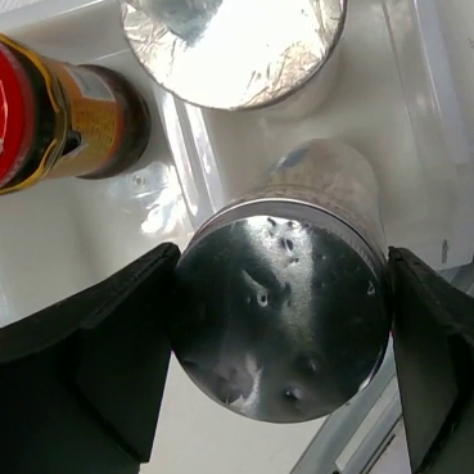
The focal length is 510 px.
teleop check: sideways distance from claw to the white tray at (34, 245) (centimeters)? 13.8 cm left
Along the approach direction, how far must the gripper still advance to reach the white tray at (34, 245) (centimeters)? ~6.6 cm
